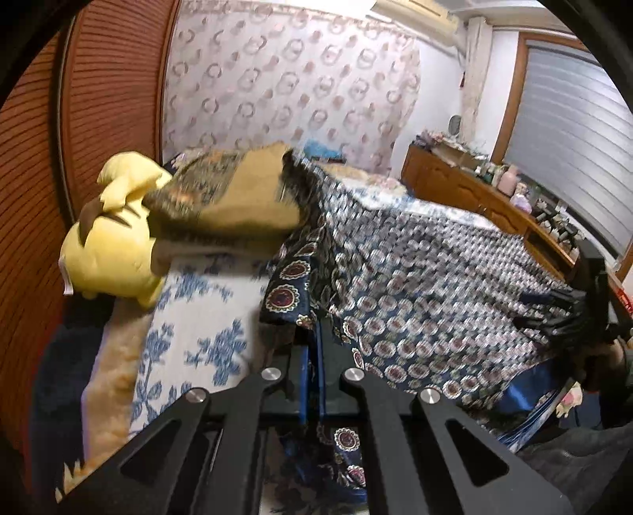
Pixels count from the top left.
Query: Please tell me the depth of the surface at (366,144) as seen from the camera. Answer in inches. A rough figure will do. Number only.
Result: 81
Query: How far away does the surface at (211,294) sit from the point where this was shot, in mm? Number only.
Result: 189
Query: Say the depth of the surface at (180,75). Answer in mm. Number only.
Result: 1341
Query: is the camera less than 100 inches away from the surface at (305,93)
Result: yep
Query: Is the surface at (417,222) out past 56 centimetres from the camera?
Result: nope
